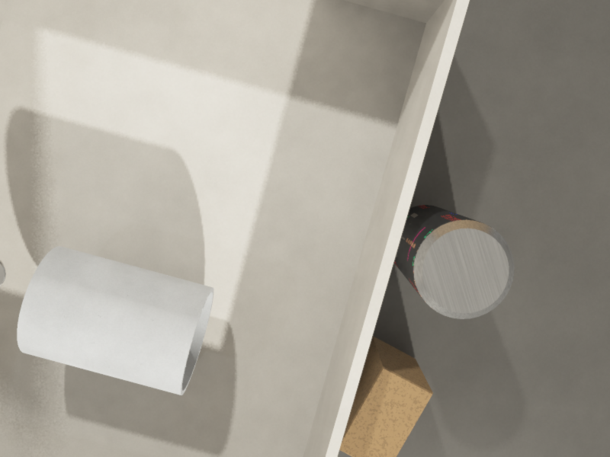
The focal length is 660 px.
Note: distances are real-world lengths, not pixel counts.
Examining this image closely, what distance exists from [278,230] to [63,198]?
0.514 feet

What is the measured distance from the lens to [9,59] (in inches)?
18.41

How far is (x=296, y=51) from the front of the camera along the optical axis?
46.4 cm

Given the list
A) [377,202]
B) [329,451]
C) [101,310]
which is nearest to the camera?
[329,451]

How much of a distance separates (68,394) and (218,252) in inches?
6.12

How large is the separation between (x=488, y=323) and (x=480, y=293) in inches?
5.83

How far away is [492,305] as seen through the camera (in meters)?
0.35

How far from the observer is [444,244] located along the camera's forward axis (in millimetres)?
344

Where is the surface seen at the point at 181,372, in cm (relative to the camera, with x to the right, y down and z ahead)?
(-7.5, 8.7, 40.0)

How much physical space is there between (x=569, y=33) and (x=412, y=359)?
10.04 inches

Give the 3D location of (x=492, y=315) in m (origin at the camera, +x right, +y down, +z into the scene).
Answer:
(0.137, 0.064, 0.483)

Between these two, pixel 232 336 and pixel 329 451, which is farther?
pixel 232 336

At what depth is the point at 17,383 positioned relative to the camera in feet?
1.61

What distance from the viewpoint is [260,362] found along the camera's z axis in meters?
0.49

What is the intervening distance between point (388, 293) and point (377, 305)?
12.3 centimetres

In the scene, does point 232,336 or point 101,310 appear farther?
point 232,336

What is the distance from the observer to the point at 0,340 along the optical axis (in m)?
0.49

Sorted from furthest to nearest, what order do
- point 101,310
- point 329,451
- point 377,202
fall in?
point 377,202, point 101,310, point 329,451

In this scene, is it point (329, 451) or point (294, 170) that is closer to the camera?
point (329, 451)

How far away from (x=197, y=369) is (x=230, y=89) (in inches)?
8.05

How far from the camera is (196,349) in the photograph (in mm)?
463

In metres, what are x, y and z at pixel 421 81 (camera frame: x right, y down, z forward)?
(0.071, -0.089, 0.402)

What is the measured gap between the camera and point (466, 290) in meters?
0.35
